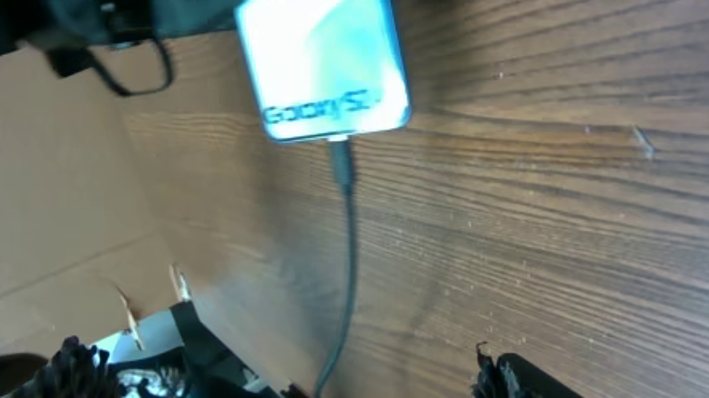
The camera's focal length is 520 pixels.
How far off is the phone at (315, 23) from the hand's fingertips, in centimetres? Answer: Estimated at 16.2 centimetres.
